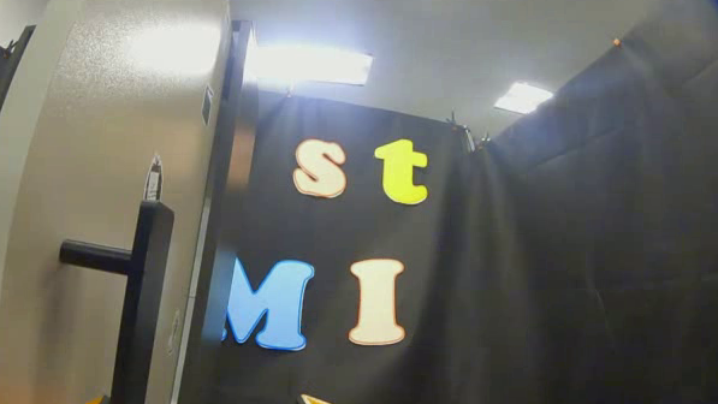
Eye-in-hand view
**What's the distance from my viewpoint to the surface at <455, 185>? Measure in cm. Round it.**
115 cm

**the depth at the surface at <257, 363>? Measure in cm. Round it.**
80 cm

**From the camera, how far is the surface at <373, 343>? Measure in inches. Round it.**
35 in

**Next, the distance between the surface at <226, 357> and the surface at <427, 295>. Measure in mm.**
527 mm

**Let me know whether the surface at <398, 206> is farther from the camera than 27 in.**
Yes

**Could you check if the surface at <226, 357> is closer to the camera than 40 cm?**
No

